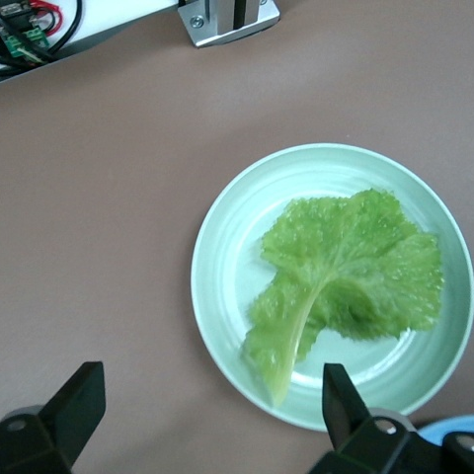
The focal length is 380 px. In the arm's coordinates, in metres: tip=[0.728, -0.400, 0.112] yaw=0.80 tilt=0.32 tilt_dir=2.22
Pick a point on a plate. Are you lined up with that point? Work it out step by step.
Plate: at (397, 374)
Going straight down, the gripper lands at: (215, 367)
Gap right in the image ≈ 0.126 m
Gap up in the image ≈ -0.008 m
Image right, in the arm's axes = (cos(yaw), sin(yaw)) = (cos(0.80), sin(0.80)) = (0.697, 0.717)
Image up, in the arm's axes = (-sin(yaw), cos(yaw)) = (-0.717, 0.697)
Move = gap right × image right + gap up × image up = 0.126 × (0.697, 0.717) + (-0.008) × (-0.717, 0.697) = (0.094, 0.085) m
New position = tip + move = (0.728, -0.400) + (0.094, 0.085) = (0.822, -0.315) m
Distance to move = √(0.094² + 0.085²) = 0.127 m
Lined up (within 0.02 m)? 0.127 ≥ 0.02, so no
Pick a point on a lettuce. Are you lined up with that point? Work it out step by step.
Lettuce: at (359, 274)
Going straight down, the gripper lands at: (215, 367)
Gap right in the image ≈ 0.099 m
Gap up in the image ≈ 0.060 m
Image right, in the arm's axes = (cos(yaw), sin(yaw)) = (cos(0.80), sin(0.80)) = (0.697, 0.717)
Image up, in the arm's axes = (-sin(yaw), cos(yaw)) = (-0.717, 0.697)
Move = gap right × image right + gap up × image up = 0.099 × (0.697, 0.717) + 0.060 × (-0.717, 0.697) = (0.026, 0.113) m
New position = tip + move = (0.728, -0.400) + (0.026, 0.113) = (0.754, -0.287) m
Distance to move = √(0.026² + 0.113²) = 0.116 m
Lined up (within 0.02 m)? 0.116 ≥ 0.02, so no
